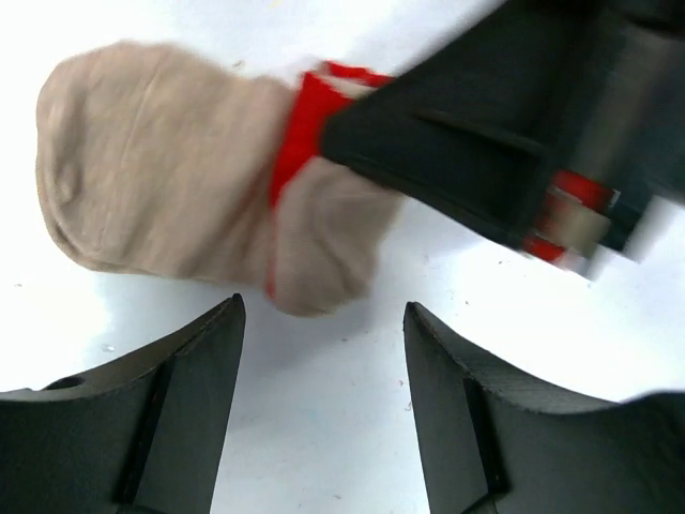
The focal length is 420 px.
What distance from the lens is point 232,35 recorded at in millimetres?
162

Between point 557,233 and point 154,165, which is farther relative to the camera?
point 154,165

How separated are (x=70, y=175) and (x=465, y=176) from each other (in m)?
0.132

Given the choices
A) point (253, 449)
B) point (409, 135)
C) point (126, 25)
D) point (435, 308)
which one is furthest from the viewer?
point (435, 308)

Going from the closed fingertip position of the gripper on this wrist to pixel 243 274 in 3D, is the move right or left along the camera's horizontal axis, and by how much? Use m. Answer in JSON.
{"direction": "left", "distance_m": 0.034}

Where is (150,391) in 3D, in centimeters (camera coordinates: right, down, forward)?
(-3.5, 2.4, 7.6)

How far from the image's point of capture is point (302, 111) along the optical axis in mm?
148

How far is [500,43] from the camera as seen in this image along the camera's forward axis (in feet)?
0.349

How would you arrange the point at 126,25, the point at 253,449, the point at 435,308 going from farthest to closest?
the point at 435,308 > the point at 253,449 > the point at 126,25

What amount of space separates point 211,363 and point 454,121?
9.2 cm

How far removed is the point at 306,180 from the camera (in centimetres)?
14.3

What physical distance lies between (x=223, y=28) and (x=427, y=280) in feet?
0.475

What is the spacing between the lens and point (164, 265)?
15.9 centimetres

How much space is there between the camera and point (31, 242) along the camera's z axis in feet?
0.472

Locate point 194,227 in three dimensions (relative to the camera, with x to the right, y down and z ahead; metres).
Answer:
(-0.055, -0.012, 0.158)

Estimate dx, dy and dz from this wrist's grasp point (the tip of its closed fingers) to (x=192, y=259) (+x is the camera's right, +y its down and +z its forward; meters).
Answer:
(-0.051, -0.018, 0.011)

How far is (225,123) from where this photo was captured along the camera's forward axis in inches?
6.23

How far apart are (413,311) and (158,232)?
0.321ft

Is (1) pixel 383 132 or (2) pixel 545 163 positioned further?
(1) pixel 383 132

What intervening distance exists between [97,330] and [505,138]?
0.153 m

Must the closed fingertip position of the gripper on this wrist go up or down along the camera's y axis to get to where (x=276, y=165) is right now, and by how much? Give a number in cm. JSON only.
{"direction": "up", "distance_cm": 5.3}

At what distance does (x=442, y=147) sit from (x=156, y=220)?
4.16 inches

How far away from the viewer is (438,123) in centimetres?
11.8

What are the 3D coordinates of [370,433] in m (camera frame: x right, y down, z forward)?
(0.015, 0.088, 0.213)

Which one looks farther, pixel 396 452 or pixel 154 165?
pixel 396 452

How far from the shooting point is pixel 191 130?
6.10 inches

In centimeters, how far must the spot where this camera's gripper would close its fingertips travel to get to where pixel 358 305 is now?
5.3
